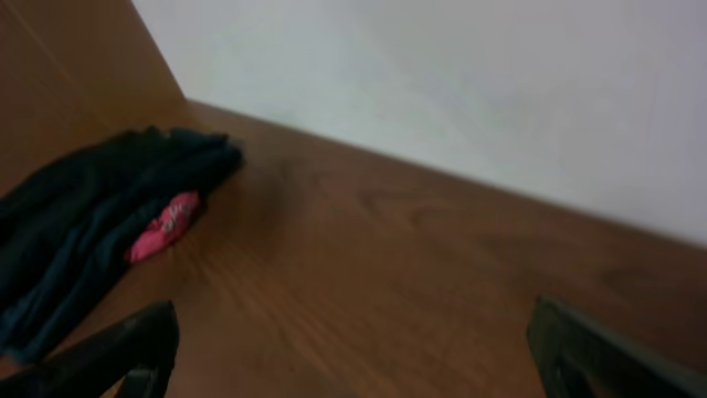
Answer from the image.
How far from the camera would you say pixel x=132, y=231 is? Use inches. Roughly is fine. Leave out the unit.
22

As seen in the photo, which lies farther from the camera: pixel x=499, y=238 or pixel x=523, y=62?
pixel x=499, y=238

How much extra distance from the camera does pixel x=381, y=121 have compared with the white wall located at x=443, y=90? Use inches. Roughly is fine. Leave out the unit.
4

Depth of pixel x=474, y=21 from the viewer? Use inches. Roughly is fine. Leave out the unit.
16

